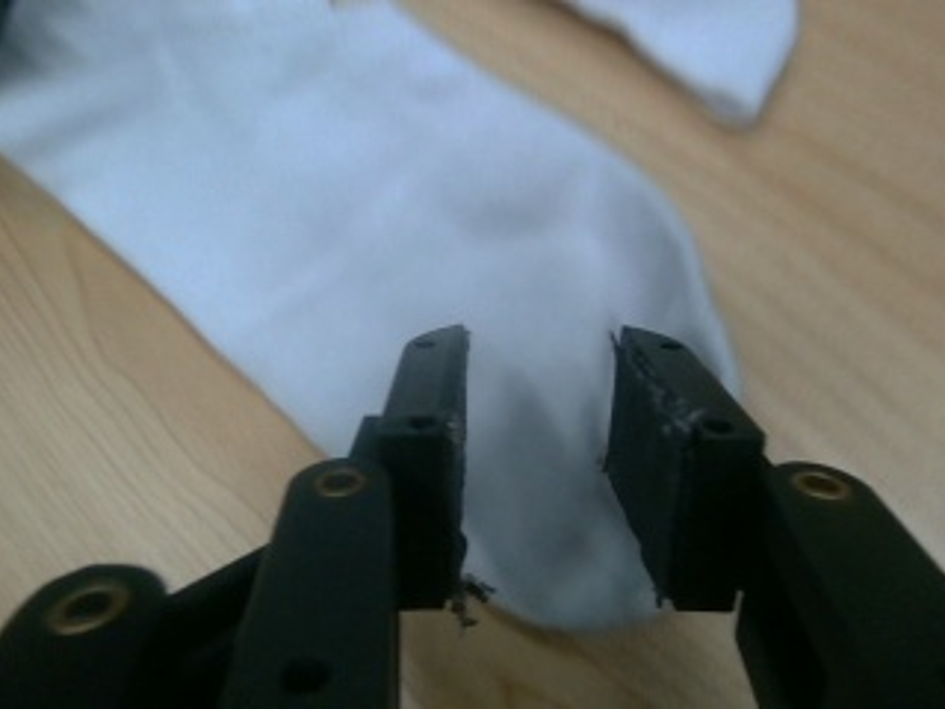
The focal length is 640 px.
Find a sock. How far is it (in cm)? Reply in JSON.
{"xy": [341, 193], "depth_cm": 13.8}
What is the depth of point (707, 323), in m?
0.126
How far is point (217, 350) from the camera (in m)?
0.128
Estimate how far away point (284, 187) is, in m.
0.139
